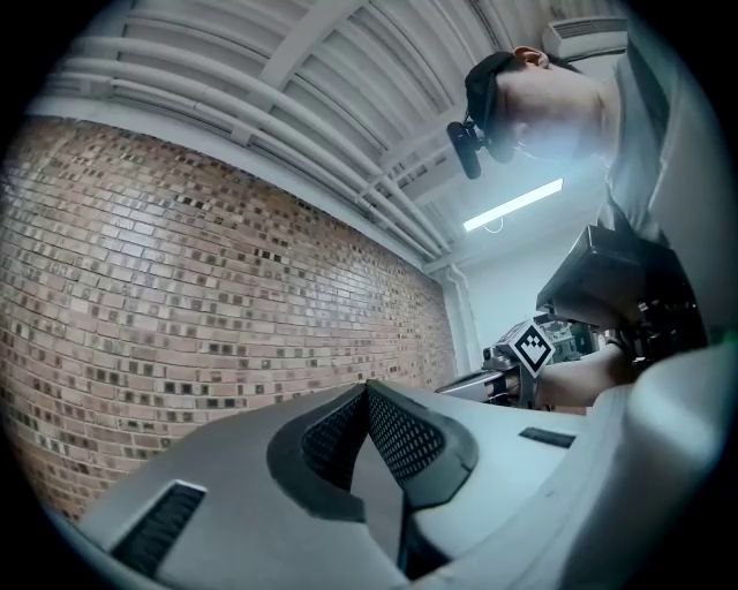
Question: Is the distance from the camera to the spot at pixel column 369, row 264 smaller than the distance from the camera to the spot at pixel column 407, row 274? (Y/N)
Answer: Y.

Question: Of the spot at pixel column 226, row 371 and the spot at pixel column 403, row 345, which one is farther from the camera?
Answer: The spot at pixel column 403, row 345.

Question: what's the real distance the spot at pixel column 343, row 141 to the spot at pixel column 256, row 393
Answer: 6.1 feet.

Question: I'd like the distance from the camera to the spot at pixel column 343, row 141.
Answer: 4.0 feet.

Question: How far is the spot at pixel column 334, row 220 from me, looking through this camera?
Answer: 5.2 feet.

